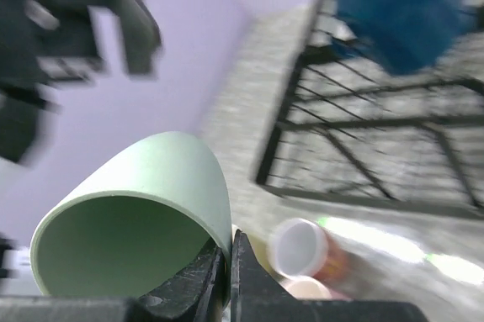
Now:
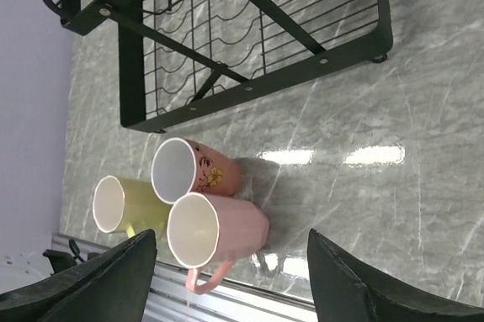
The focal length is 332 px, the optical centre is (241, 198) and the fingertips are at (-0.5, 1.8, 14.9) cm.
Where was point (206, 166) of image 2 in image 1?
[330, 258]
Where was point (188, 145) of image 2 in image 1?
[317, 232]
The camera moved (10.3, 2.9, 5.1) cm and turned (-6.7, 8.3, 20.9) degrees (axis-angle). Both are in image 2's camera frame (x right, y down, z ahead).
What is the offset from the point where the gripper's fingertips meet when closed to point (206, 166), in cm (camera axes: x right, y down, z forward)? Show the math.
Match in image 1: (330, 258)
Lens distortion: small
With the camera's turn undone = (330, 258) rotated by (6.7, -8.3, -20.9) degrees = (288, 192)
Parallax in x = 288 - 206 = 82 px
Pixels from centre = 288 - 241 = 47 px
Depth = (focal length × move right - pixels from centre × move ahead) / parallax = (332 × 10.3 - 47 × 5.1) / 82 = (3419.6 - 239.7) / 82 = 3179.9 / 82 = 38.8 cm
Right of the camera = (x - centre x) × depth / focal length = (206 - 241) × 38.8 / 332 = -4.1 cm
Down from the camera = (y - centre y) × depth / focal length = (166 - 198) × 38.8 / 332 = -3.7 cm
Offset = (right, down, depth) - fingertips = (-4.1, -3.7, 38.8) - (-0.5, 1.8, 14.9) = (-3.6, -5.5, 23.9) cm
If I closed now, would that point be between the fingertips? no
